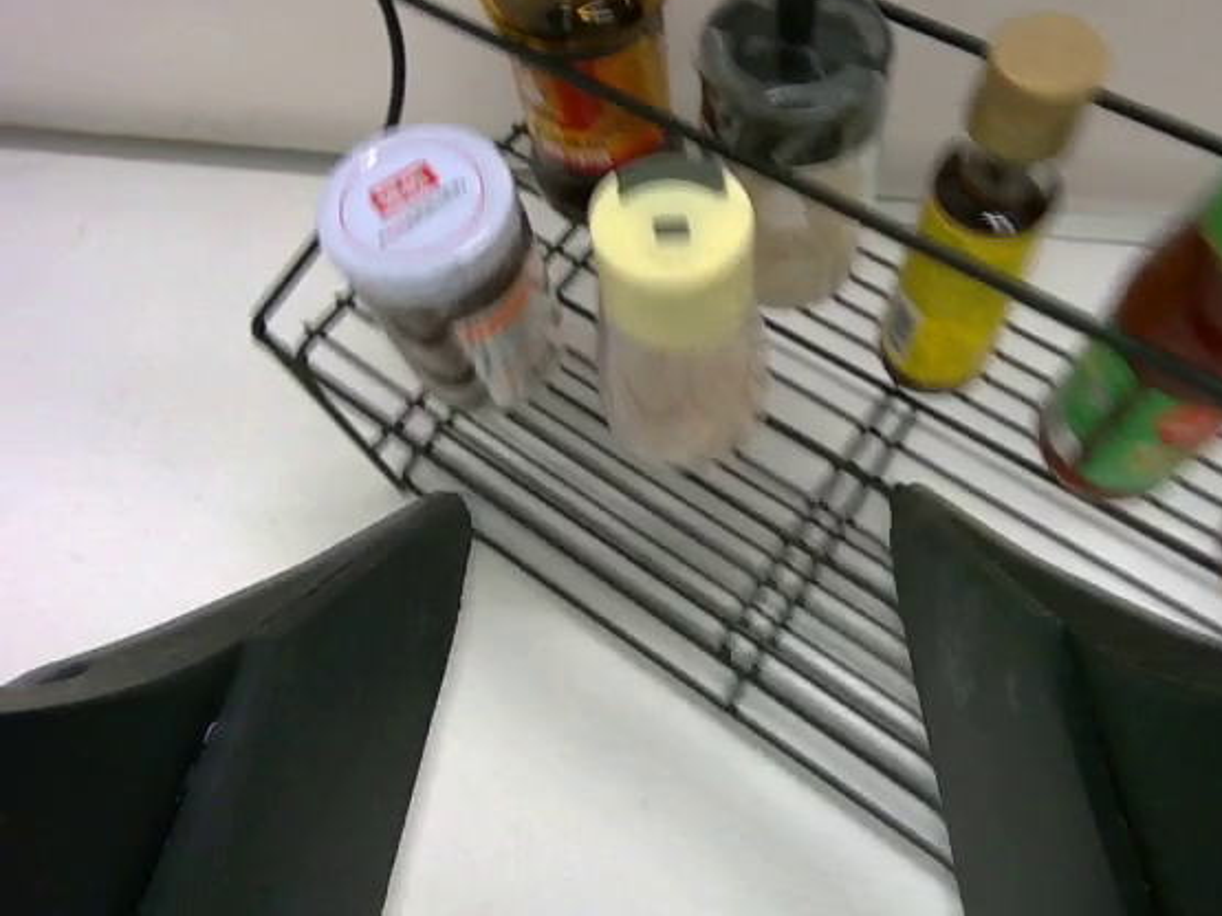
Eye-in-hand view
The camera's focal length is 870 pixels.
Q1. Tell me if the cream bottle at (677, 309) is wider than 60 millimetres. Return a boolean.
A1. false

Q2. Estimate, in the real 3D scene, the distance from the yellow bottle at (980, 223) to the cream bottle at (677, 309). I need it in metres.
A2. 0.088

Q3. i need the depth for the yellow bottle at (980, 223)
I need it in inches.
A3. 9.5

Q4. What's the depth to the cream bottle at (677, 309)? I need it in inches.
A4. 9.4

